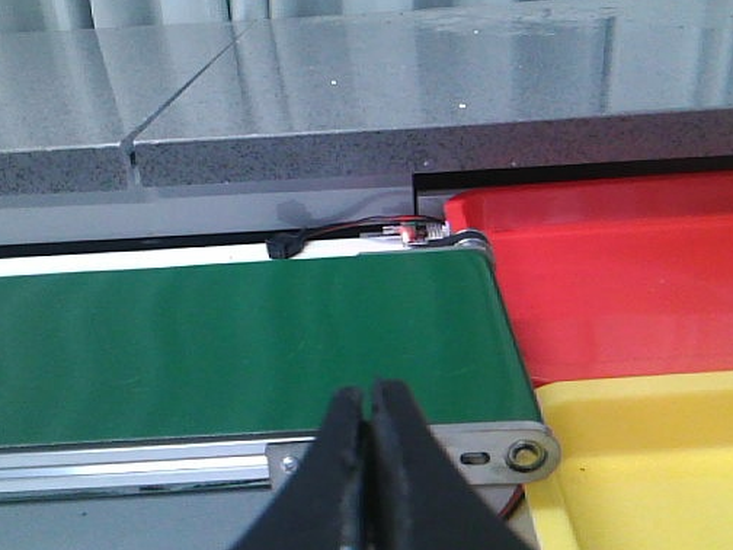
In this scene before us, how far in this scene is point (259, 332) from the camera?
345 mm

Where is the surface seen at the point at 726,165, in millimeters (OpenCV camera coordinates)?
(278, -85, 548)

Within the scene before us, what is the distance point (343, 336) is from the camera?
0.336 m

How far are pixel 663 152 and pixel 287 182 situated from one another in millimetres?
287

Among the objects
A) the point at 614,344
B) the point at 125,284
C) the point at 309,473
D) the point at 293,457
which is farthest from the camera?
the point at 614,344

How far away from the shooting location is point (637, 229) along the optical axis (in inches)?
21.79

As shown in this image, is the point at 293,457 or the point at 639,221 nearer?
the point at 293,457

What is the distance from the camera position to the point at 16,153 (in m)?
0.546

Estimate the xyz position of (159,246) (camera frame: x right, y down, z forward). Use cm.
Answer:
(-17.3, -2.4, 59.5)

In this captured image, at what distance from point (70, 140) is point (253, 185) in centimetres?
14.7

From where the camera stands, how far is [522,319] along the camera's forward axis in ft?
1.500

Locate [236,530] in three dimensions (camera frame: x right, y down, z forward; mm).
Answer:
(-55, 109, 311)

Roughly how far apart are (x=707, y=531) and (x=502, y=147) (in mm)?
305

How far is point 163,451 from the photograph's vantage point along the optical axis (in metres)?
0.286

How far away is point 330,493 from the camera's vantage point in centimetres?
8.2

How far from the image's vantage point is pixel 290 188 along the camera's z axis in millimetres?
568

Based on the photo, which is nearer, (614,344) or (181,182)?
(614,344)

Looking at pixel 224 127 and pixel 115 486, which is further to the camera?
pixel 224 127

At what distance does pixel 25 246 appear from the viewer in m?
0.602

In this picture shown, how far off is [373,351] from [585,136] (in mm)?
288

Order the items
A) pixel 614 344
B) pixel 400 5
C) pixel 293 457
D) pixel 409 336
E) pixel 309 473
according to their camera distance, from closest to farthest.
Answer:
1. pixel 309 473
2. pixel 293 457
3. pixel 409 336
4. pixel 614 344
5. pixel 400 5

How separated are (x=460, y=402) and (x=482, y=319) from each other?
0.062 meters

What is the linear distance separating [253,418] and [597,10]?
840 millimetres
